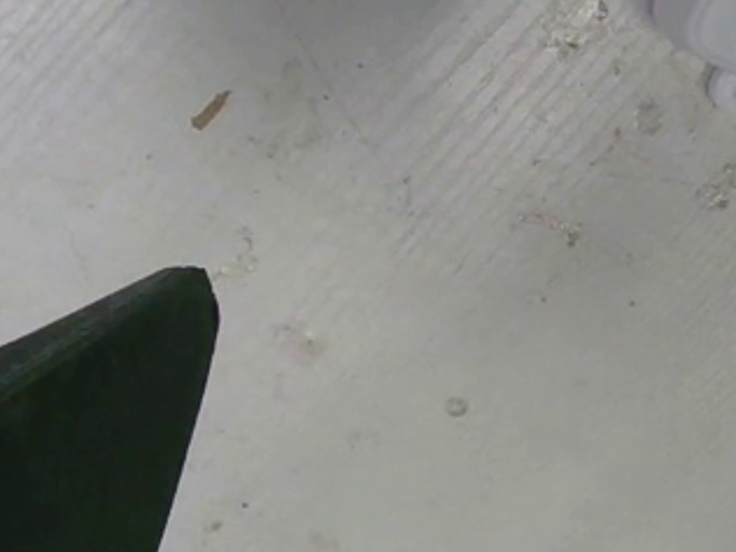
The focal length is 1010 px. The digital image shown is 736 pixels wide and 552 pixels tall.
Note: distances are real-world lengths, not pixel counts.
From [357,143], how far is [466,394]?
3.28 inches

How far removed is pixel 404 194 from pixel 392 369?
0.173 feet

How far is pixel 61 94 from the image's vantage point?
250 millimetres

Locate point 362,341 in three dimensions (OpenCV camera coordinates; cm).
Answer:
(0.0, 1.8, 28.5)

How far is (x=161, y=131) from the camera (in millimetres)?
255

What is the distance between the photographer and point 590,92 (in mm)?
257

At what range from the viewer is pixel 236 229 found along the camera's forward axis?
26.8 centimetres

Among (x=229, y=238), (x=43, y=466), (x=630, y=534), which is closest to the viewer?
(x=43, y=466)

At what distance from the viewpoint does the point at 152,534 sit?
138mm

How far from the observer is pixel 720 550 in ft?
1.088

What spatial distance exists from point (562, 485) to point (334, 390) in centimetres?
7.9

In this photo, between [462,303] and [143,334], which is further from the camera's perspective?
[462,303]

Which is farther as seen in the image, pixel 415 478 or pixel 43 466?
pixel 415 478

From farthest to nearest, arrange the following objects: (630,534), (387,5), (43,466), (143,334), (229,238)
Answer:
(630,534)
(229,238)
(387,5)
(143,334)
(43,466)

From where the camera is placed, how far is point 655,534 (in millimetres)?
325

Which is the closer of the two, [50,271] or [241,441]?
[50,271]

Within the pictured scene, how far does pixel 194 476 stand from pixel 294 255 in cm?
7.3

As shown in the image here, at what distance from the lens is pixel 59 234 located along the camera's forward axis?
0.265 metres

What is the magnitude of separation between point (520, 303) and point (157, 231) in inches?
3.89

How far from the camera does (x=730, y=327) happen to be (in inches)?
11.53

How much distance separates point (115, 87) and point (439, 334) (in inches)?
4.21

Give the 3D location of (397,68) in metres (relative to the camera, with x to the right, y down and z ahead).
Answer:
(0.008, -0.052, 0.252)

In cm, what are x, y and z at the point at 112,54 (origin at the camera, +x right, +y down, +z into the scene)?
(-5.9, -5.2, 24.6)
